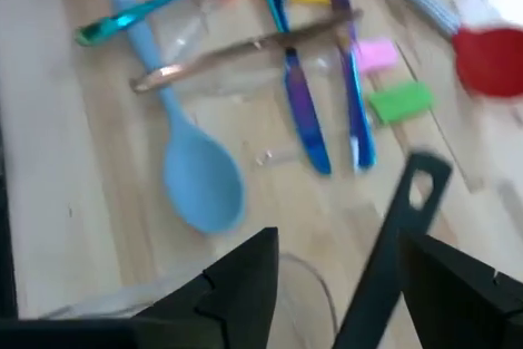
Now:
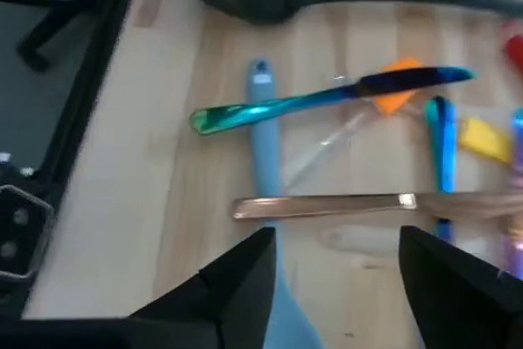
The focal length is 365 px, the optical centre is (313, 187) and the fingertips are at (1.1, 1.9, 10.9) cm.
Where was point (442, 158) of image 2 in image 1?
[279, 11]
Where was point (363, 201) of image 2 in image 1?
[228, 54]
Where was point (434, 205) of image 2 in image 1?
[280, 42]
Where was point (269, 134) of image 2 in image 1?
[143, 33]
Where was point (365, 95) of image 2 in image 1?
out of view
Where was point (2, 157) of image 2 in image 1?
out of view
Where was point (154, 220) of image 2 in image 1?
[78, 117]
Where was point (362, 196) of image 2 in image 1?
[226, 52]
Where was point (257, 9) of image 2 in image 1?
out of view
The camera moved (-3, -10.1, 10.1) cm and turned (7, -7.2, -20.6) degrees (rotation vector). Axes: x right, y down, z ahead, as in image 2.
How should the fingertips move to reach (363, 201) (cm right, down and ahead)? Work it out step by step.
Same point in image 1: (228, 54)
Lens distortion: small
With the camera's turn undone = (228, 54) rotated by (-7, 7.2, 20.6) degrees = (318, 91)
Disparity in y = 91 − 201 = -110 px
Pixels from centre = 91 − 187 = -96 px
Depth = (focal length × move down − pixels from centre × move ahead) / disparity = (365 × (-10.1) − (-96) × 10.1) / (-110) = (-3686.5 − (-969.6)) / (-110) = -2716.9 / (-110) = 24.7 cm
Right of the camera = (x − centre x) × depth / focal length = (363 − 313) × 24.7 / 365 = 3.4 cm
Down from the camera = (y − centre y) × depth / focal length = (201 − 187) × 24.7 / 365 = 0.9 cm
Offset = (right, down, depth) − fingertips = (3.4, 0.9, 24.7) − (1.1, 1.9, 10.9) = (2.3, -1.0, 13.8) cm
If I closed now, would that point be between the fingertips? no
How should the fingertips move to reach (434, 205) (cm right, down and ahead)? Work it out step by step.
Same point in image 1: (280, 42)
Lens distortion: small
With the camera's turn undone = (280, 42) rotated by (-7, 7.2, 20.6) degrees = (369, 96)
Disparity in y = 96 − 205 = -109 px
Pixels from centre = 96 − 187 = -91 px
Depth = (focal length × move down − pixels from centre × move ahead) / disparity = (365 × (-10.1) − (-91) × 10.1) / (-109) = (-3686.5 − (-919.1)) / (-109) = -2767.4 / (-109) = 25.4 cm
Right of the camera = (x − centre x) × depth / focal length = (434 − 313) × 25.4 / 365 = 8.4 cm
Down from the camera = (y − centre y) × depth / focal length = (205 − 187) × 25.4 / 365 = 1.3 cm
Offset = (right, down, depth) − fingertips = (8.4, 1.3, 25.4) − (1.1, 1.9, 10.9) = (7.3, -0.6, 14.5) cm
If I closed now, would that point be between the fingertips? no
